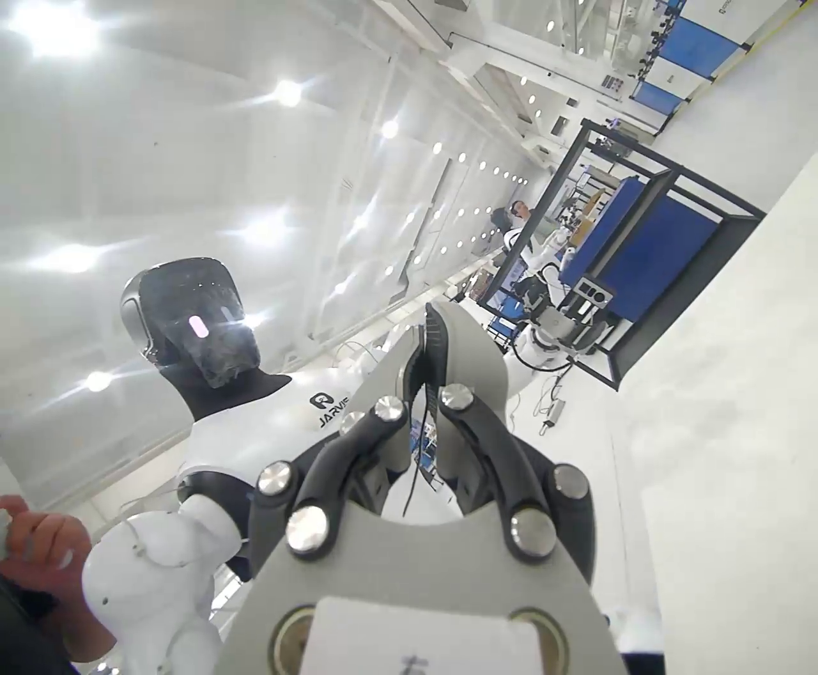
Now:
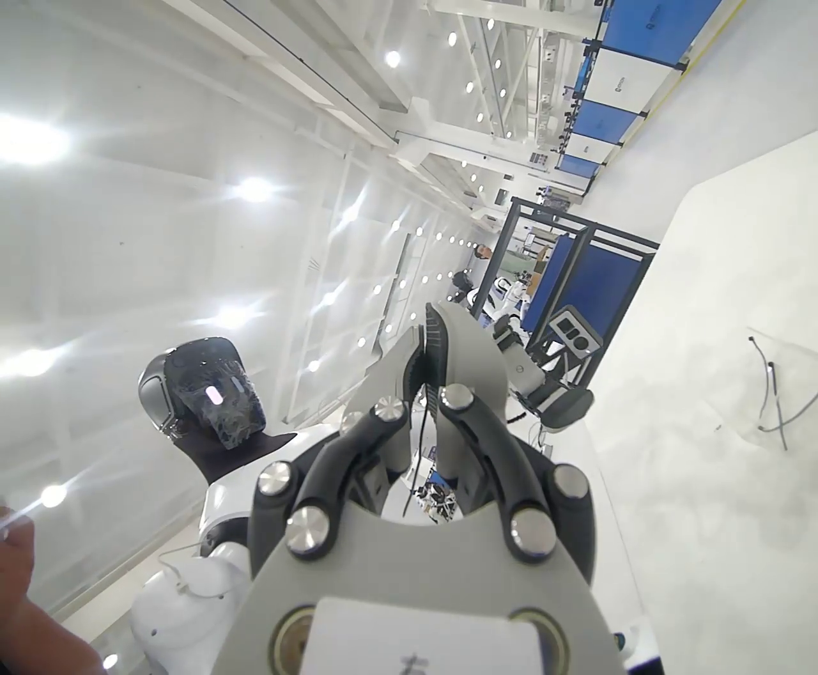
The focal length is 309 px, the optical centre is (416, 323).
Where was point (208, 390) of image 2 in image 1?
[192, 320]
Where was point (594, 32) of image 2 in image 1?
out of view
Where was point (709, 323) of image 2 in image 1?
out of view
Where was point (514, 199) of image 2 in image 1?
[586, 124]
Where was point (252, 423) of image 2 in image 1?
[242, 361]
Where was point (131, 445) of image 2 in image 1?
hidden
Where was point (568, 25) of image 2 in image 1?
out of view
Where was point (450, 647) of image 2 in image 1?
on the gripper
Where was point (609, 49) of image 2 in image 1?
out of view
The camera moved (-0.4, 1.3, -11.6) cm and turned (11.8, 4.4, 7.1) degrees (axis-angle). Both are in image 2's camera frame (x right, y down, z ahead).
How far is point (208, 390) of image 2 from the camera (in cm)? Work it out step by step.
Match in image 1: (192, 320)
Lens distortion: too large to triangulate
Depth ≈ 55.4 cm
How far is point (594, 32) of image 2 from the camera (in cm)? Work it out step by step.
Match in image 1: out of view, so can't triangulate
Depth ≈ 303.2 cm
